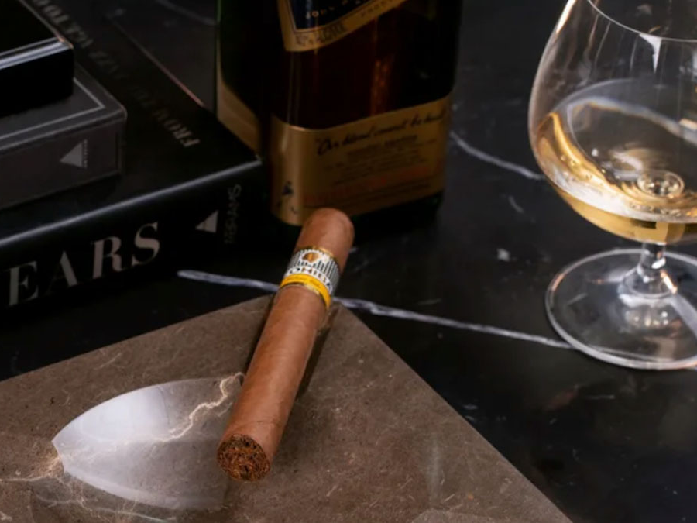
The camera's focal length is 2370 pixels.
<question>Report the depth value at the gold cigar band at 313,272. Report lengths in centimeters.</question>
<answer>90.0</answer>
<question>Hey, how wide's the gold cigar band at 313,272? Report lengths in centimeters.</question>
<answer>2.0</answer>
